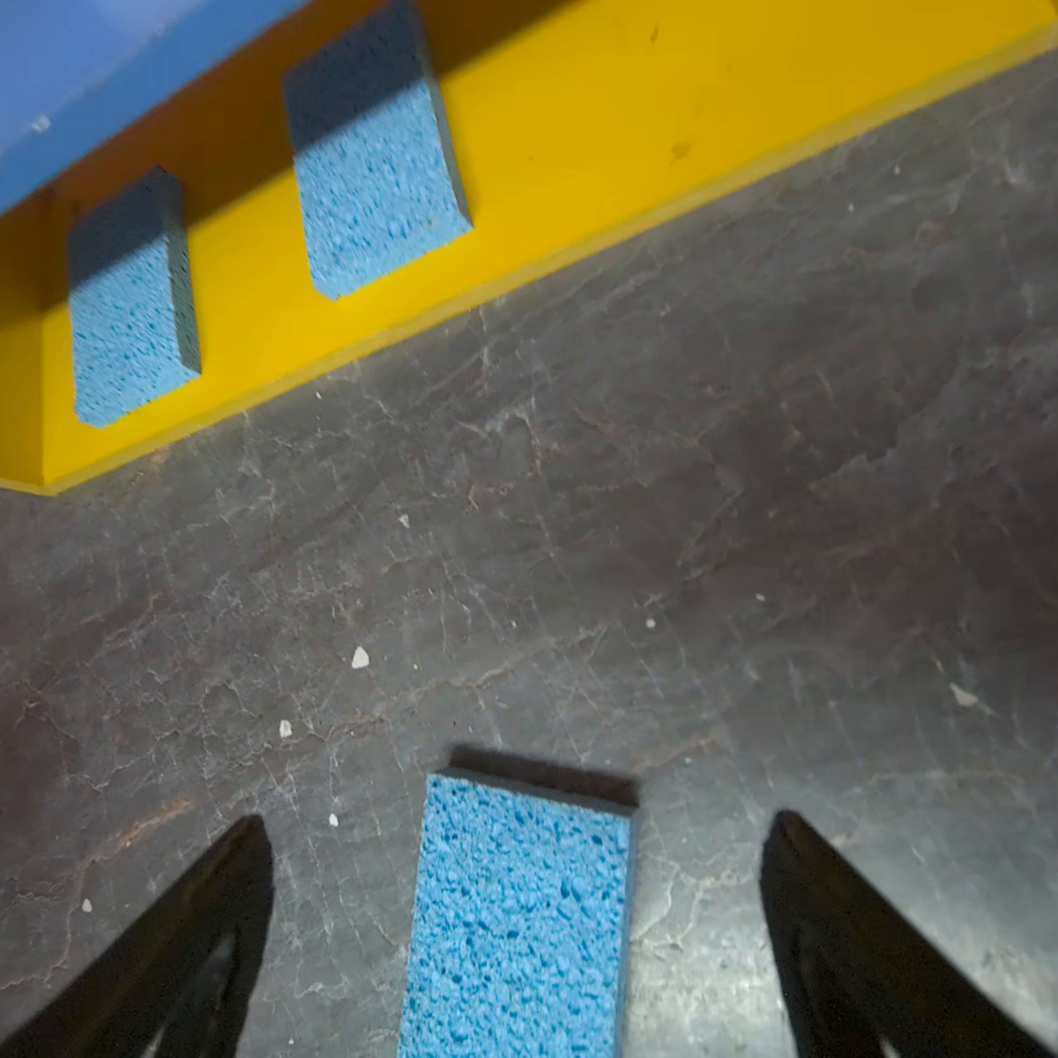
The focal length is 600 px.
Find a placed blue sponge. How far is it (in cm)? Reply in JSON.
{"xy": [128, 251], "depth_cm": 32.3}
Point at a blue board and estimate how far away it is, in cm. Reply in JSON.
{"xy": [4, 82], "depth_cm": 16.4}
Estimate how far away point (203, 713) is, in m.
0.287
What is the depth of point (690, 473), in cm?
22.1
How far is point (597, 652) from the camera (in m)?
0.223
